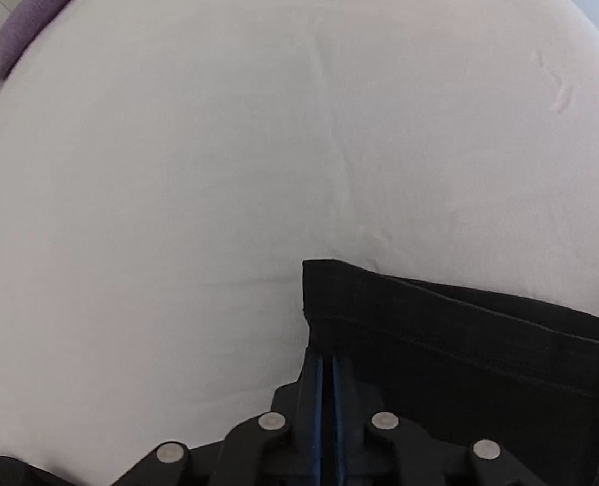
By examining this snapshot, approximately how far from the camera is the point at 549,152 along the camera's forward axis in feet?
0.47

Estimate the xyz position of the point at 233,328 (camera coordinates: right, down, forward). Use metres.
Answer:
(-0.035, 0.044, 0.169)

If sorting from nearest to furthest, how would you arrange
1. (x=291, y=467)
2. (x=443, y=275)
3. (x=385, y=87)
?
1. (x=291, y=467)
2. (x=443, y=275)
3. (x=385, y=87)

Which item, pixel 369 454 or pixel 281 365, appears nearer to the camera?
pixel 369 454

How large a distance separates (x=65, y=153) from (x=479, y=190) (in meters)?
0.35

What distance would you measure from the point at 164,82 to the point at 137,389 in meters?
0.23

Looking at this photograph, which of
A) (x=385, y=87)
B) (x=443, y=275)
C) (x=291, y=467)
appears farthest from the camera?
(x=385, y=87)

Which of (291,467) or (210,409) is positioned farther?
(210,409)

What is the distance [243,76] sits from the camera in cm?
21.5

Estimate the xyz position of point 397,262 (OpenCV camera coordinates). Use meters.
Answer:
(0.046, 0.009, 0.154)

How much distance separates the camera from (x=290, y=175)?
0.598 ft

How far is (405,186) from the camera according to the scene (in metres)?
0.16

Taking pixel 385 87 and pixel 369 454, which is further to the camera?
pixel 385 87

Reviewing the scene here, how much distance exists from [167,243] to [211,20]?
8.49 inches

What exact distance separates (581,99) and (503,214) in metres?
0.12

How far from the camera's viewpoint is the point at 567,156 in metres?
0.14

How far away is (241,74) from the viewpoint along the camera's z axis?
0.22 meters

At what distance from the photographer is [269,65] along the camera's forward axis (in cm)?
21.1

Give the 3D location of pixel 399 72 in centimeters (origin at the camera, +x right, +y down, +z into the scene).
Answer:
(6.0, -10.8, 18.2)

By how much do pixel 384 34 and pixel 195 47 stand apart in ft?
0.52

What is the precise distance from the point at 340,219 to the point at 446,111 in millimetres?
89

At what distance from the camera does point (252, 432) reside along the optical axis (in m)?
0.07

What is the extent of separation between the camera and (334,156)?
17.8cm
